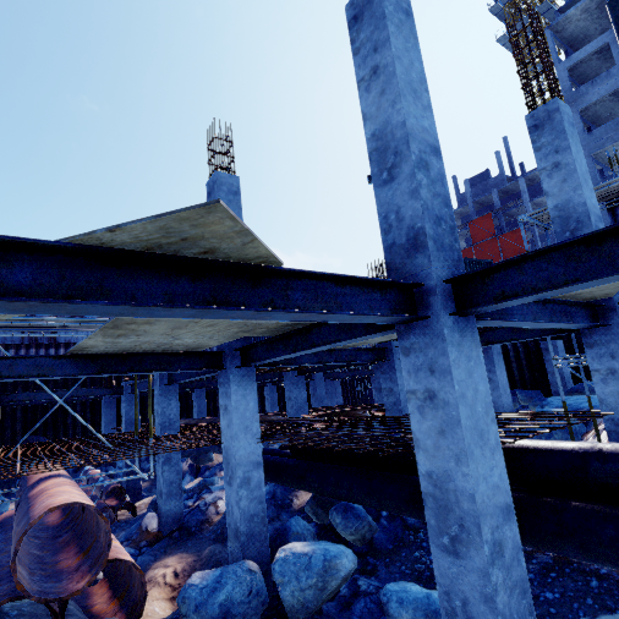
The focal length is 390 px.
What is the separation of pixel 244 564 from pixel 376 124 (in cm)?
750

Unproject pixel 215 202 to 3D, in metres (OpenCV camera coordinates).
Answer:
(-0.50, -0.57, 2.04)

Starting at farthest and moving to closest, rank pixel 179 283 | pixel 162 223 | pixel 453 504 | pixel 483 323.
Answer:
pixel 483 323, pixel 453 504, pixel 179 283, pixel 162 223

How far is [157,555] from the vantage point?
10.0m

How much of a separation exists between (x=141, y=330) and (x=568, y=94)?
41357 millimetres

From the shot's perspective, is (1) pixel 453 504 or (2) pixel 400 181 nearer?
(1) pixel 453 504

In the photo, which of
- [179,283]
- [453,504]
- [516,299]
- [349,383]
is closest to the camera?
[179,283]

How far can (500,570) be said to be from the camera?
3.75 meters

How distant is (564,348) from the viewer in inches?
758

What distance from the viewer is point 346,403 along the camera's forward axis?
133 ft

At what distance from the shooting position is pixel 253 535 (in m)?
7.47

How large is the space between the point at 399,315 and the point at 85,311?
2.77m

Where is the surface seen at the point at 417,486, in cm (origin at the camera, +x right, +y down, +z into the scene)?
(181, 300, 681)

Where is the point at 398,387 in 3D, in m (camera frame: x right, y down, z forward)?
(2.36, 2.11, 10.86)

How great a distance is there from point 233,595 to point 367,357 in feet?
20.4

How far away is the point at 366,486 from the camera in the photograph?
25.0 feet

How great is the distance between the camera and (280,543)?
7.93 meters

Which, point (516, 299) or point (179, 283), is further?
point (516, 299)

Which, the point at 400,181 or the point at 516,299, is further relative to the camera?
the point at 400,181

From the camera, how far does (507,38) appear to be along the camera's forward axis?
49219 mm

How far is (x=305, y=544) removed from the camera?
22.5ft

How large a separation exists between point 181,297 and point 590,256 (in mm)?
3276

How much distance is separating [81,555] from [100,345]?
12.4ft
